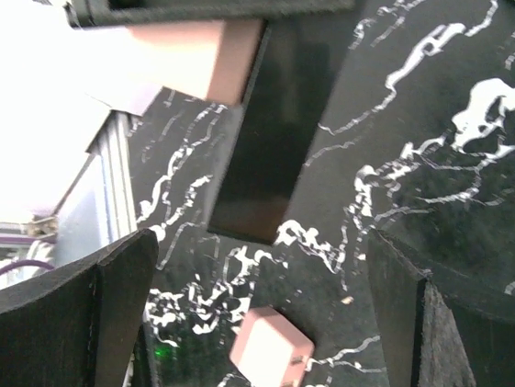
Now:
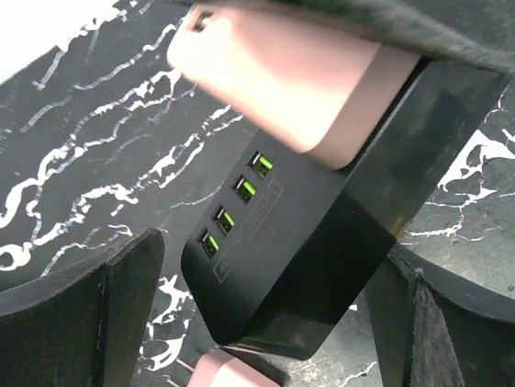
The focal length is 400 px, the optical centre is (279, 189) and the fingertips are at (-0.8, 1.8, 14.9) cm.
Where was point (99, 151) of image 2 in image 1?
[200, 149]
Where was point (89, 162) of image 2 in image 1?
[195, 158]
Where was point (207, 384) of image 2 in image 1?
[249, 334]
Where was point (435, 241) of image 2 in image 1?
[450, 207]
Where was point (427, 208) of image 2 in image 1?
[442, 173]
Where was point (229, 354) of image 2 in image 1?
[277, 311]
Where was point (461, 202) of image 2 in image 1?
[477, 163]
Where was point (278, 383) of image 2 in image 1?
[313, 340]
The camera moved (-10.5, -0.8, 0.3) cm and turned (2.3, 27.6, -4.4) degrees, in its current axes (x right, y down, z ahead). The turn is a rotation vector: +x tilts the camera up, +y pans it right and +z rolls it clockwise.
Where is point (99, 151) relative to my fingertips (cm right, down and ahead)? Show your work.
Same point in image 1: (200, 149)
Lens distortion: small
Corrected for the turn = (200, 149) rotated by (-2.3, -27.6, 4.4) degrees = (-37, 141)
Shift in x = -37 - 99 = -136 px
Pixels from centre = -37 - 279 = -316 px
Depth = (focal length * move right - pixels from centre * move ahead) / shift = (400 * (-10.5) - (-316) * 0.3) / (-136) = (-4200 - (-94.8)) / (-136) = -4105.2 / (-136) = 30.2 cm
Right of the camera = (x - centre x) * depth / focal length = (99 - 279) * 30.2 / 400 = -13.6 cm
Down from the camera = (y - centre y) * depth / focal length = (151 - 189) * 30.2 / 400 = -2.9 cm
Offset = (right, down, depth) - fingertips = (-13.6, -2.9, 30.2) - (-0.8, 1.8, 14.9) = (-12.8, -4.7, 15.3) cm
Between the fingers? no
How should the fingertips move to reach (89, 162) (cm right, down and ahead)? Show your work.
Same point in image 1: (195, 158)
Lens distortion: small
Corrected for the turn = (195, 158) rotated by (-2.3, -27.6, 4.4) degrees = (-46, 152)
Shift in x = -46 - 89 = -135 px
Pixels from centre = -46 - 279 = -325 px
Depth = (focal length * move right - pixels from centre * move ahead) / shift = (400 * (-10.5) - (-325) * 0.3) / (-135) = (-4200 - (-97.5)) / (-135) = -4102.5 / (-135) = 30.4 cm
Right of the camera ≈ -14.6 cm
Down from the camera ≈ -2.1 cm
Offset = (right, down, depth) - fingertips = (-14.6, -2.1, 30.4) - (-0.8, 1.8, 14.9) = (-13.8, -3.9, 15.5) cm
Between the fingers? no
